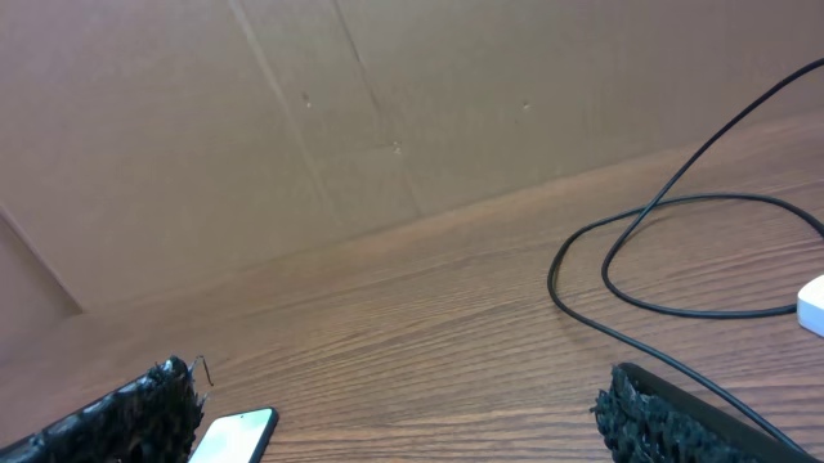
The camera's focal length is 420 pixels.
How far is the phone from the end effector fingertips? In millimeters, please. 354 mm
distance from camera to the white adapter? In millimeters, please. 261 mm
gripper has to go left to reach the white adapter? Yes or no? no
